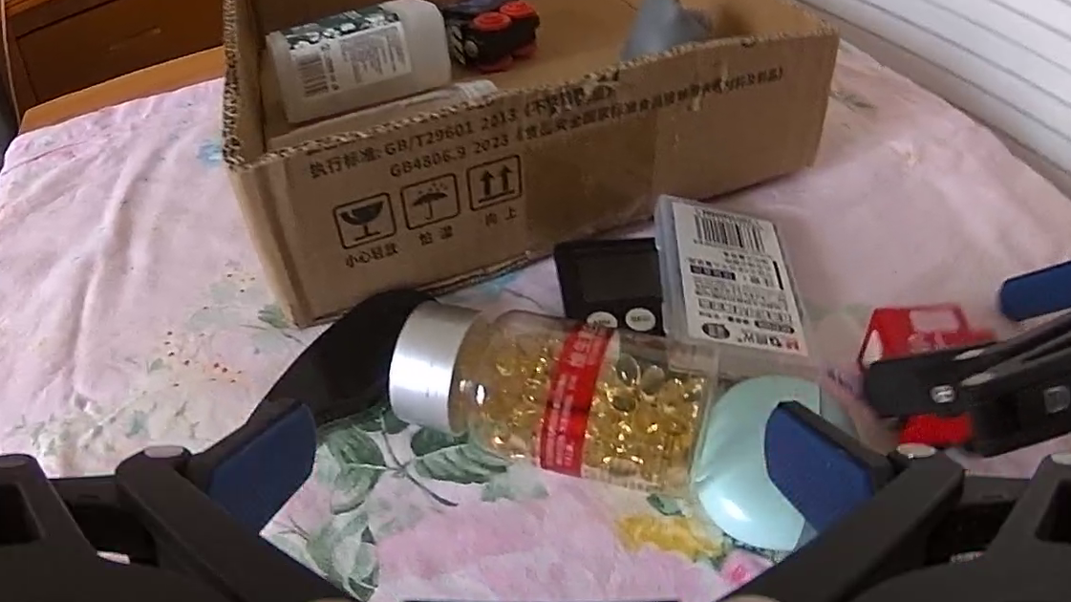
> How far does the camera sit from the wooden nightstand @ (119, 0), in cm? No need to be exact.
approx. 93 cm
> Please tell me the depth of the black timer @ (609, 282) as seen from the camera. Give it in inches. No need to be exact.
approx. 10 in
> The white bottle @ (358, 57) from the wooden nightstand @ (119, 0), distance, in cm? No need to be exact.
approx. 89 cm
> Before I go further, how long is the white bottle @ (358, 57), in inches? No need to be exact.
approx. 3 in
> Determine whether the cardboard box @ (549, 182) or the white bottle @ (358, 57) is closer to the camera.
the cardboard box
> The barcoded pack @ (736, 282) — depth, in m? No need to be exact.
approx. 0.25 m
